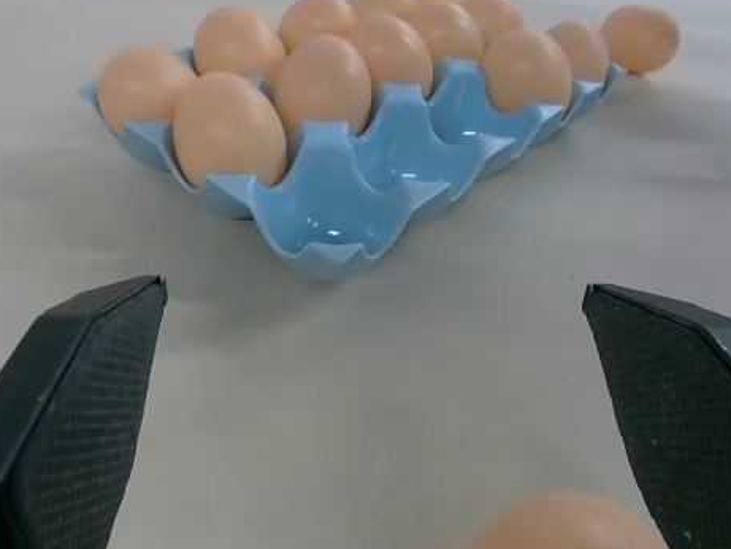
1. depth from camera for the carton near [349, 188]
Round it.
Roughly 21 cm from the viewpoint.
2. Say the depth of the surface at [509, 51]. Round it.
The surface at [509, 51] sits about 27 cm away.
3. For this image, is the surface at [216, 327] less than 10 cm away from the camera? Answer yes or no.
No
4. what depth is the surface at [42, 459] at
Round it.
It's roughly 6 cm from the lens.
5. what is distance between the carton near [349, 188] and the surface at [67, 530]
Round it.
About 16 cm apart.
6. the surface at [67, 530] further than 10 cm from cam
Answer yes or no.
No
